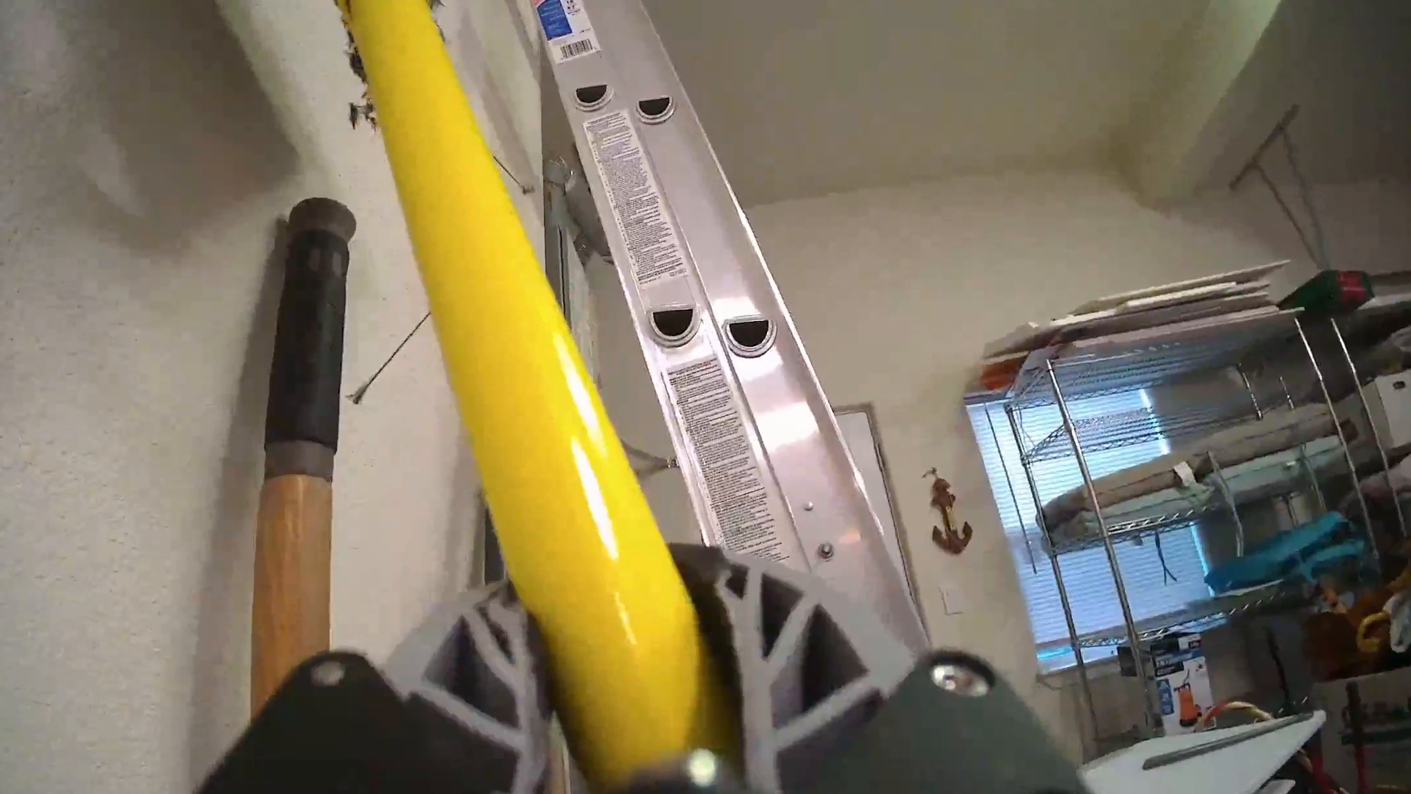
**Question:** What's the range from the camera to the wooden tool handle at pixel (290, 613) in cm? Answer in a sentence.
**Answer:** The wooden tool handle at pixel (290, 613) appears at a camera distance of 26.7 centimeters.

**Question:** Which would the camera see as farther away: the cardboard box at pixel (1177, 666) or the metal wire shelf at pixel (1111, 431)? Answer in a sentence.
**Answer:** Of the cardboard box at pixel (1177, 666) and the metal wire shelf at pixel (1111, 431), the more distant from the viewpoint is the metal wire shelf.

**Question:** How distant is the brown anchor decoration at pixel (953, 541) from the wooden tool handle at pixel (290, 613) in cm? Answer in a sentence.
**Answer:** The vector from the wooden tool handle at pixel (290, 613) to the brown anchor decoration at pixel (953, 541) has a length of 266.1 centimeters.

